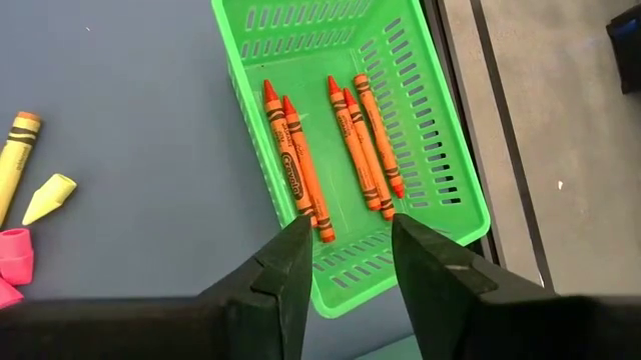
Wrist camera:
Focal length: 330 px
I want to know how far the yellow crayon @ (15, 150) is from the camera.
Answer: 144 mm.
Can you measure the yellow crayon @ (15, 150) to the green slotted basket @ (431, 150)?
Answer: 210 mm.
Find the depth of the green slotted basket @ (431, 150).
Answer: 197 mm.
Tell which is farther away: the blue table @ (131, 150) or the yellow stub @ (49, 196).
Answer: The blue table.
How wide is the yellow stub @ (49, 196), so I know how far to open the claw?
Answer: 12 mm.
